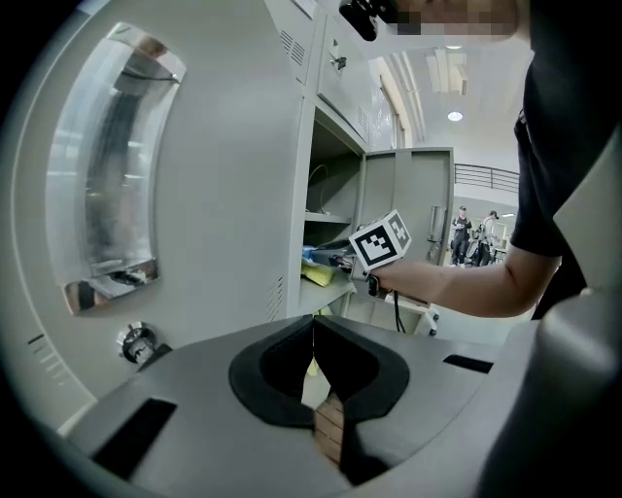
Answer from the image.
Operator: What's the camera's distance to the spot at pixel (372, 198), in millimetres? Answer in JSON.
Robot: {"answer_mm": 418}
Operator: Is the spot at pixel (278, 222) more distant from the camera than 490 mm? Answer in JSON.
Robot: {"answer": false}
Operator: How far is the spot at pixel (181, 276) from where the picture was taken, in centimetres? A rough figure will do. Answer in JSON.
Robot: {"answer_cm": 10}
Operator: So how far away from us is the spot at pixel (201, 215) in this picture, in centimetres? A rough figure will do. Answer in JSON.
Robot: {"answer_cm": 11}
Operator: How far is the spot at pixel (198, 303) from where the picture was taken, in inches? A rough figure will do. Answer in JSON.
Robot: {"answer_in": 5}
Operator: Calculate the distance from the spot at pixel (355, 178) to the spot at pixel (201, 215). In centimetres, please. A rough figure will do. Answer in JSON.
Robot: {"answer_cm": 48}
